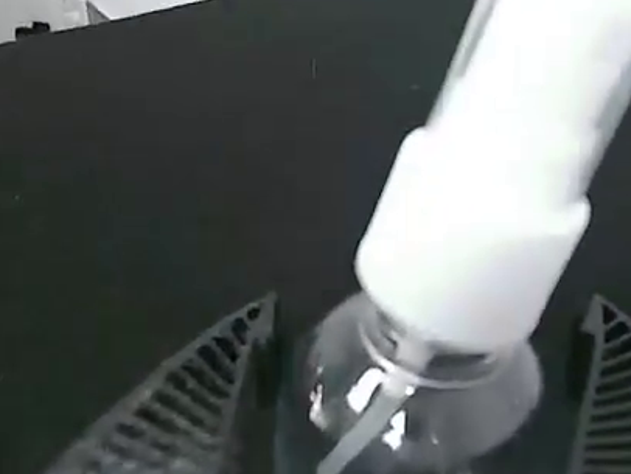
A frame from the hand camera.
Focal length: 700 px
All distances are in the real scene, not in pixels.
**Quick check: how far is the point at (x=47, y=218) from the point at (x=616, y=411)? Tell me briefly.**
I'd say 0.228 meters.

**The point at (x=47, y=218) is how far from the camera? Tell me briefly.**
It's roughly 0.272 meters from the lens.

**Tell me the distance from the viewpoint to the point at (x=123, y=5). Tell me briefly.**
Its depth is about 1.099 meters.

